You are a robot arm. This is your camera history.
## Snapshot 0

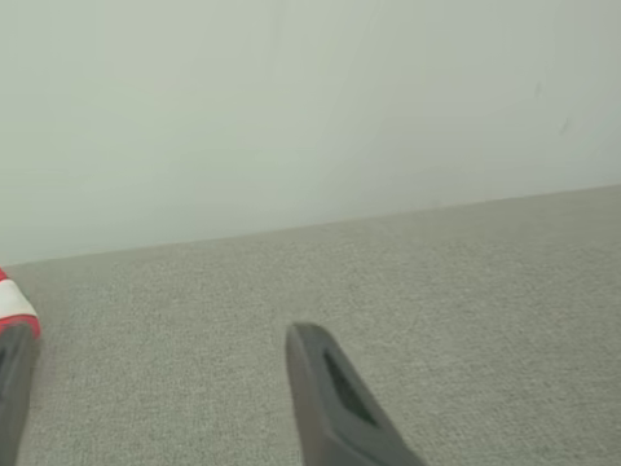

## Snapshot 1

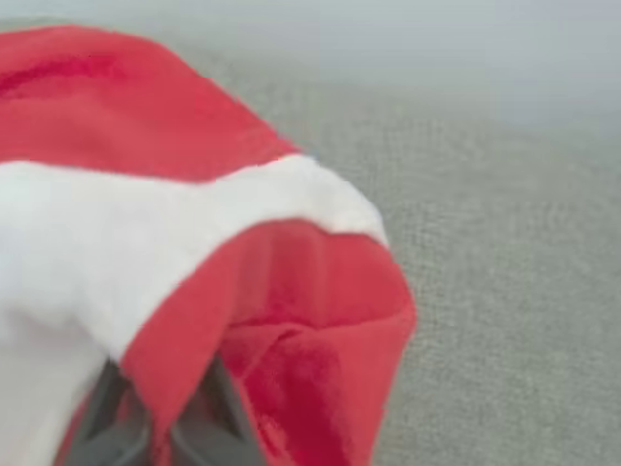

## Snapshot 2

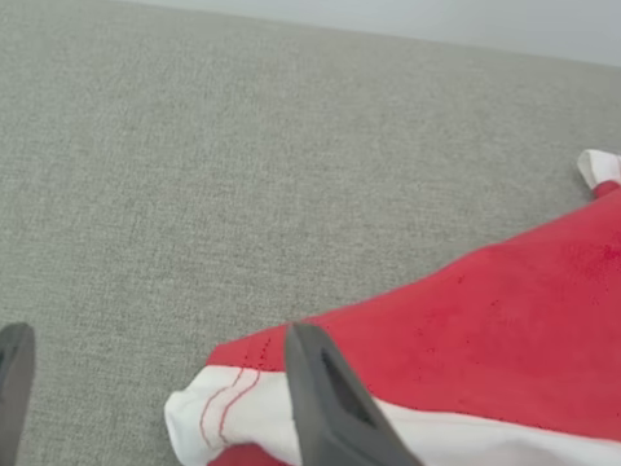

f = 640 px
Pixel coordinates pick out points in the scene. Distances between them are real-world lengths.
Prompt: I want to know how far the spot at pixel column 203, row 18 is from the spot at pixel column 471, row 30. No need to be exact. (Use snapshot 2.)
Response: 27 cm

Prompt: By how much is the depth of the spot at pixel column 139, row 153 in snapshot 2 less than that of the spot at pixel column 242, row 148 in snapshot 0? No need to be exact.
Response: 33 cm

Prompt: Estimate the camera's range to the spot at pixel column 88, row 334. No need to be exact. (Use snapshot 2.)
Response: 17 cm

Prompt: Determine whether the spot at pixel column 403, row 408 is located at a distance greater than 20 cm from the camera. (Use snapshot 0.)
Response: yep

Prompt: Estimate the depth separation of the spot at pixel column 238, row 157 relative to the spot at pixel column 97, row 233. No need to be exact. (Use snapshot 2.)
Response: 5 cm

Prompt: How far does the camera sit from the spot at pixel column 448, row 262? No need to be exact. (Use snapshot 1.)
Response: 20 cm

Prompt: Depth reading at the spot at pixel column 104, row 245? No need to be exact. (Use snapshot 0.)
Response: 58 cm

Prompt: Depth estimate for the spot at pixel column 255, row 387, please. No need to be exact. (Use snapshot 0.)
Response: 28 cm

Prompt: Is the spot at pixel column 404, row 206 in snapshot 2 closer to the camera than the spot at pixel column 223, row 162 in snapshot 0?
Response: yep

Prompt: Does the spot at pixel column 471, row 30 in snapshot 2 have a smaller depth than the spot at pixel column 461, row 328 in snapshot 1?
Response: nope

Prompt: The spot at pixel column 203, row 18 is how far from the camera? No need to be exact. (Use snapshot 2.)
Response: 37 cm

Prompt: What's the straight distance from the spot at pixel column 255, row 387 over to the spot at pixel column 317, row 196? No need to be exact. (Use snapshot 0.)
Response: 35 cm

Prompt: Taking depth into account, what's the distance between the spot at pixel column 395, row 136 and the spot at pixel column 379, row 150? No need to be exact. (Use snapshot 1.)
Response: 1 cm

